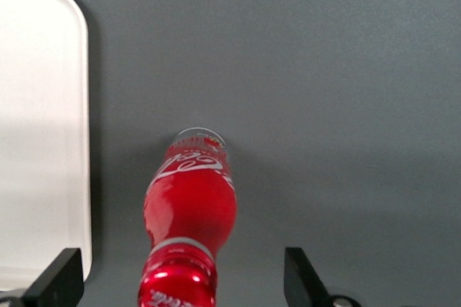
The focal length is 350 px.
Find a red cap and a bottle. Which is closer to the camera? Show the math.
Red cap: at (176, 295), depth ≈ 12.5 cm
Bottle: at (190, 204), depth ≈ 16.7 cm
Comparison: 12.5 < 16.7
Answer: red cap
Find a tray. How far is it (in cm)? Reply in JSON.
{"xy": [2, 186], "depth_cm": 29.5}
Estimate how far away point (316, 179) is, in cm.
29.3
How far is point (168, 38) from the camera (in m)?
0.272
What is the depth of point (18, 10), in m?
0.266
